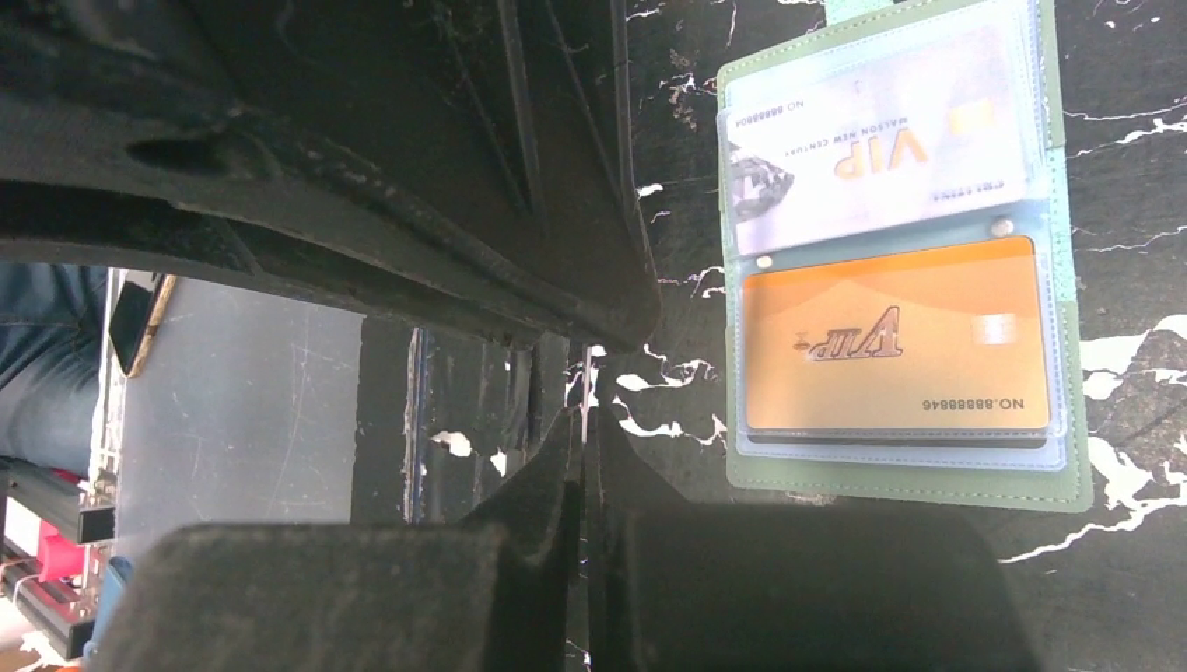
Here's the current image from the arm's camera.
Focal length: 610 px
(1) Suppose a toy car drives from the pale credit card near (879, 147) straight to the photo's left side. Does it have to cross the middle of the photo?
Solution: yes
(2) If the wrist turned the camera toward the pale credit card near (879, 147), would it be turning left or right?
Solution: right
